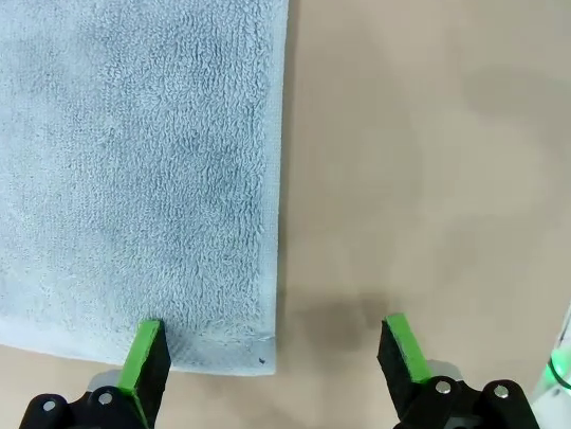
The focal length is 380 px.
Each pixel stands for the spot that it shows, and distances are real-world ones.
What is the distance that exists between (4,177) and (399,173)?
157mm

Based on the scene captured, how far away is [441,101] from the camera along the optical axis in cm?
13.0

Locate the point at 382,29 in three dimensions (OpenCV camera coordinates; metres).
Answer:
(0.034, -0.065, 0.122)

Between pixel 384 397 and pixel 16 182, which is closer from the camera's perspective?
pixel 16 182

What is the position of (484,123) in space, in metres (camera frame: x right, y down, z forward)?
(0.077, -0.035, 0.132)

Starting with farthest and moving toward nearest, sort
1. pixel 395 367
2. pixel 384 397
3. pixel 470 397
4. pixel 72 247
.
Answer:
pixel 384 397, pixel 72 247, pixel 395 367, pixel 470 397

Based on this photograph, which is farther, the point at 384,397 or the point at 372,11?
the point at 384,397

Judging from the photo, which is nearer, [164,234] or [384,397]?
[164,234]

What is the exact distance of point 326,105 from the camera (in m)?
0.129

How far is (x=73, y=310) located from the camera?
0.473 ft

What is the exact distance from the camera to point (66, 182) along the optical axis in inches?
5.13

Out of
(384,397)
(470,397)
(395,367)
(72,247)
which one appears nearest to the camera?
(470,397)

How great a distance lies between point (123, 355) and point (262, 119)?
0.116 meters

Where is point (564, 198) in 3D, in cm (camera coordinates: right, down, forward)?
(12.7, -0.8, 14.2)

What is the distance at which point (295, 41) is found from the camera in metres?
0.122

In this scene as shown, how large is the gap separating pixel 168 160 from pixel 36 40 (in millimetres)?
74

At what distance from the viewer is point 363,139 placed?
0.132 metres

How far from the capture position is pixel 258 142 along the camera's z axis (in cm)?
13.1

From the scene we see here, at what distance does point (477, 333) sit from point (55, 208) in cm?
19.0

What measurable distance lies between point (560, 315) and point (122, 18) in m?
0.239

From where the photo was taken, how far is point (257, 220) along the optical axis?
138 mm

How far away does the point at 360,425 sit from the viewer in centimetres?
16.8

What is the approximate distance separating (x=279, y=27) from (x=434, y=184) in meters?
0.080
